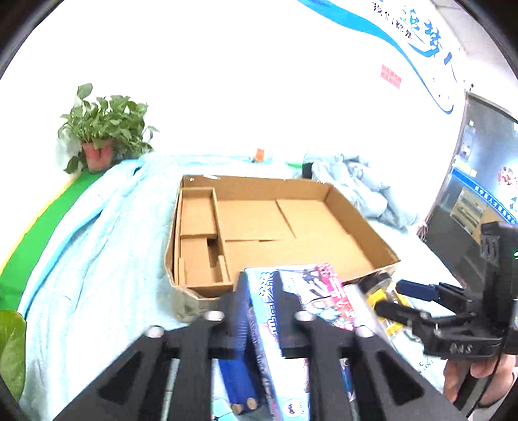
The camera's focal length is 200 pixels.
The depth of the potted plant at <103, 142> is 0.567 m.
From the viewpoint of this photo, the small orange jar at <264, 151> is 0.899 m away.
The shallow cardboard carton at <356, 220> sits 0.495 m from the camera.
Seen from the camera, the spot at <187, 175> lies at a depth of 0.497 m.
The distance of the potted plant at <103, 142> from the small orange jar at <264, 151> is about 0.723 m.
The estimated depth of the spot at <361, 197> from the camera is 0.607 m.
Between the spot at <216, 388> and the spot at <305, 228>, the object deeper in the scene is the spot at <305, 228>.
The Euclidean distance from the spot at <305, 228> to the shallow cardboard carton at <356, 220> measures 0.147 m.
